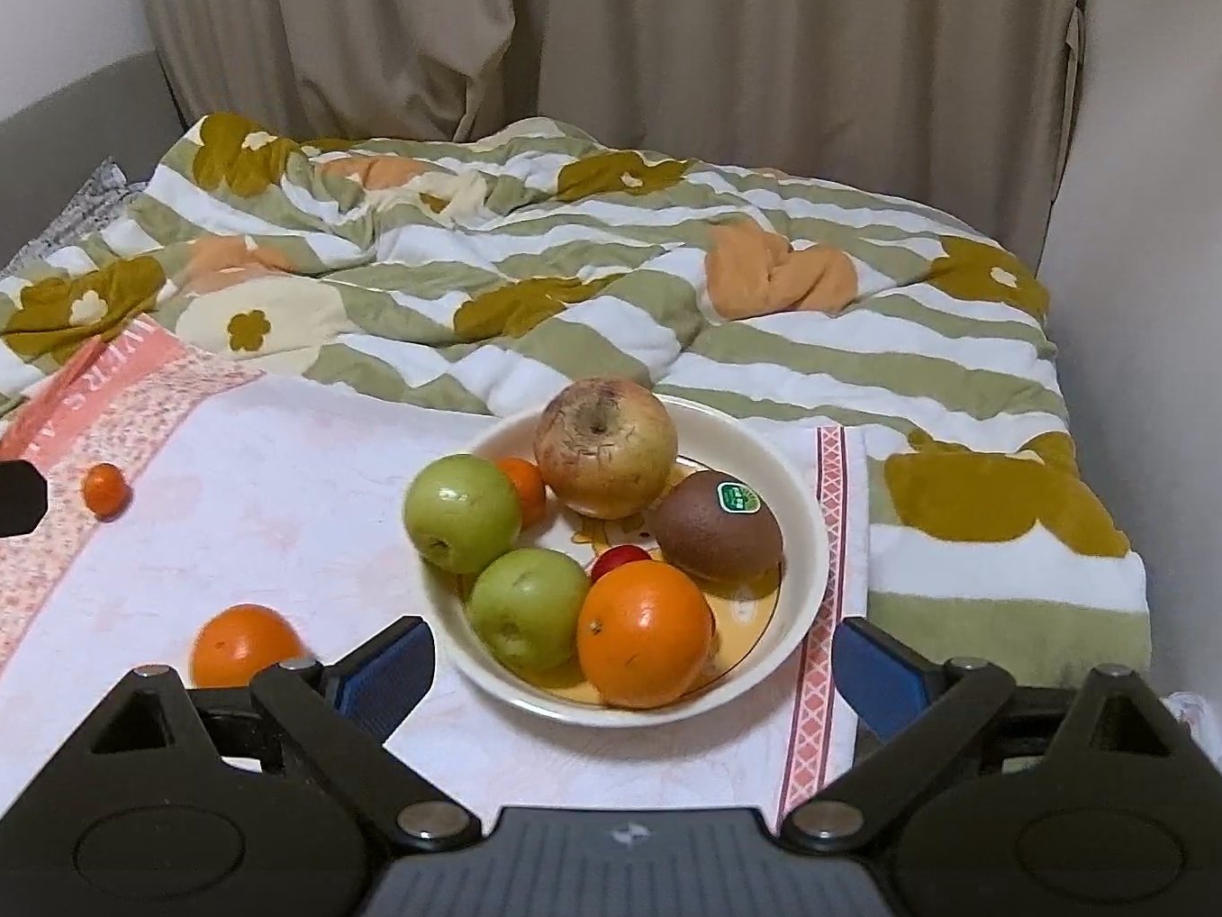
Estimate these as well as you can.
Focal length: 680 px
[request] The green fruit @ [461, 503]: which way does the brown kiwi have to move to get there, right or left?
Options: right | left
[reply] left
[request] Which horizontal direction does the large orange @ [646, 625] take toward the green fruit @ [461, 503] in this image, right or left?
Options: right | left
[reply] left
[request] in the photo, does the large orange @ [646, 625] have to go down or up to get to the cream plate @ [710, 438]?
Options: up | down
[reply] up
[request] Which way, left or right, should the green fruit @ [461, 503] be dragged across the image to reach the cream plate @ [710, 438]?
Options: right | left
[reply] right
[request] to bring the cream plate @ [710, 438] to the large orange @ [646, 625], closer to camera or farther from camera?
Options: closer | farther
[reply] closer
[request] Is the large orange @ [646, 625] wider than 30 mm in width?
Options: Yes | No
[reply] Yes
